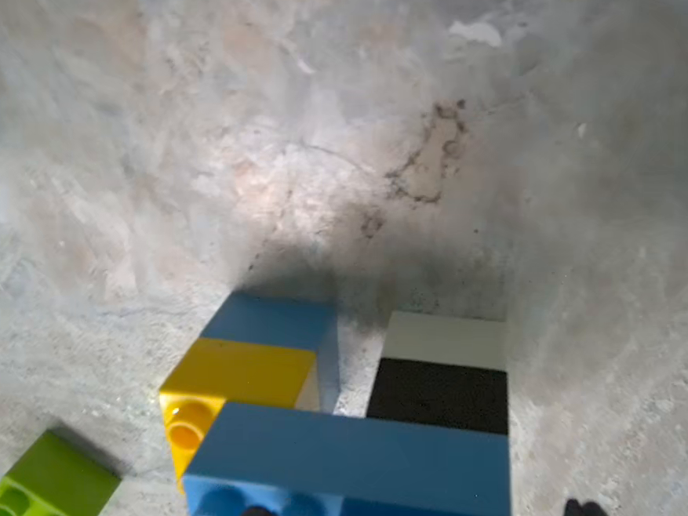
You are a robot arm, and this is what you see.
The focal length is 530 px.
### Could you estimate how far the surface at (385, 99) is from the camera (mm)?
125 millimeters

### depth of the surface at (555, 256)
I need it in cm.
13.6 centimeters

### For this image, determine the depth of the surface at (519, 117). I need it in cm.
12.1 centimeters

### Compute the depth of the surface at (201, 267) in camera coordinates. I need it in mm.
161 millimeters

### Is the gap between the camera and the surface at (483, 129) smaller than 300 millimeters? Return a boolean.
true

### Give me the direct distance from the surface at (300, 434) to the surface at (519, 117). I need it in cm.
8.2 centimeters

